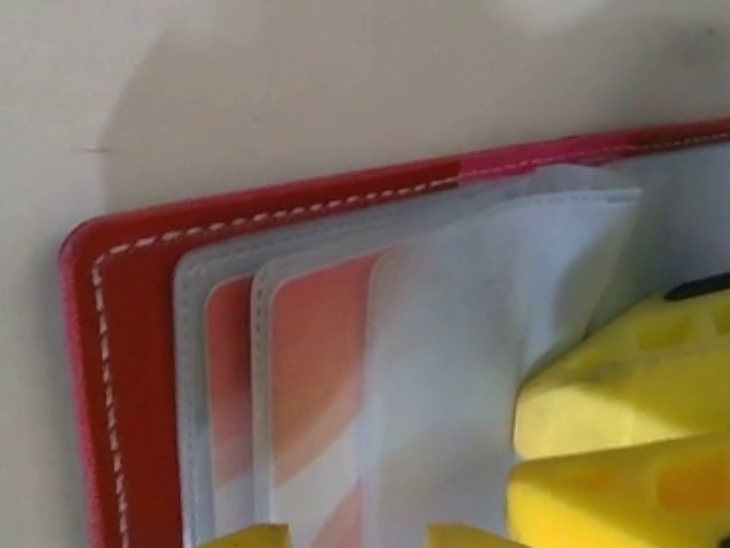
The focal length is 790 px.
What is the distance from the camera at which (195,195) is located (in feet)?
0.30

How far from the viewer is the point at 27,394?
3.43 inches

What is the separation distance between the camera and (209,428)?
0.10m

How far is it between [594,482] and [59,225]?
0.259 feet

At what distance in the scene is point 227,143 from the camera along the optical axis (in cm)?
9.3

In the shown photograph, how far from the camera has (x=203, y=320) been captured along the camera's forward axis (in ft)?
0.30

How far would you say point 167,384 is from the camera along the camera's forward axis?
9.3 centimetres

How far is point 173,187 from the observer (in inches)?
3.56

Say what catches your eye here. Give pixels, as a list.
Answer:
- clear sleeve [474, 372]

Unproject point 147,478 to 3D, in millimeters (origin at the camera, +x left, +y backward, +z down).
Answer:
(26, -95, 25)

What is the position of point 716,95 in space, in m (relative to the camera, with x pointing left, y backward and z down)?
(-0.070, -0.157, -0.035)

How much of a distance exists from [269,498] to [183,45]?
0.06 m

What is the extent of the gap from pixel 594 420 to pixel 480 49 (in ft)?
0.22

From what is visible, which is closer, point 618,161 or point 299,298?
point 299,298

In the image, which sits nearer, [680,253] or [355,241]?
[355,241]

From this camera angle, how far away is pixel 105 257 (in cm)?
8.4

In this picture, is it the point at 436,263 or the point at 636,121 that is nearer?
the point at 436,263

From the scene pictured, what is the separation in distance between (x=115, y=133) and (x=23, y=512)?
0.05 metres
